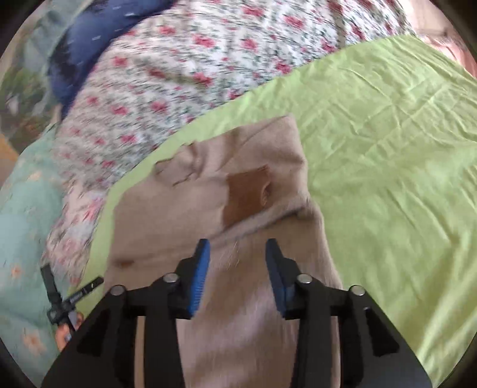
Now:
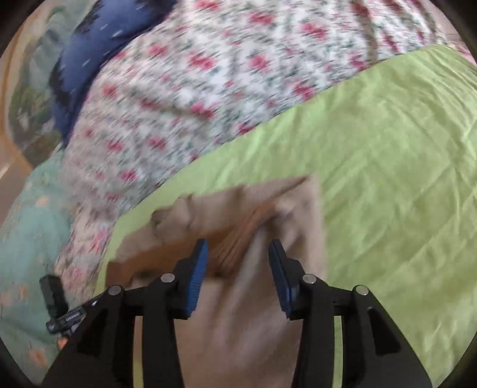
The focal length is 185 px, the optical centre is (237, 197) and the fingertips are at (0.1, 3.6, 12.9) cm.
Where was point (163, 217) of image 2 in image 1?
[164, 166]
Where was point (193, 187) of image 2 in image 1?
[193, 138]
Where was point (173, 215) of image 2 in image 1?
[176, 160]
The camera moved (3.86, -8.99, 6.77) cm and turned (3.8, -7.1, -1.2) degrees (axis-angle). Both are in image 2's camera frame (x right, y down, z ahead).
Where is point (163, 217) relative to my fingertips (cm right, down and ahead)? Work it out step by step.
Match in image 1: (164, 166)
Lens distortion: too large to triangulate
Depth by eye ≈ 35.0 cm
Right of the camera ≈ -15.0 cm
Down from the camera ≈ 4.1 cm
From the fingertips = (right, down, depth) - fingertips = (-15.0, 4.1, 35.0) - (0.1, 3.6, 12.9) = (-15.1, 0.5, 22.1) cm
Would closing now pinch that exact spot? no
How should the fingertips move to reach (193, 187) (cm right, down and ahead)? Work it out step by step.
Match in image 1: (193, 138)
Lens distortion: too large to triangulate
Depth by eye ≈ 36.7 cm
Right of the camera = (x - centre x) · depth / focal length = (193 - 237) · 36.7 / 185 = -8.7 cm
Down from the camera = (y - centre y) · depth / focal length = (187 - 197) · 36.7 / 185 = -2.0 cm
From the fingertips = (right, down, depth) - fingertips = (-8.7, -2.0, 36.7) - (0.1, 3.6, 12.9) = (-8.8, -5.6, 23.8) cm
Would closing now pinch that exact spot? no
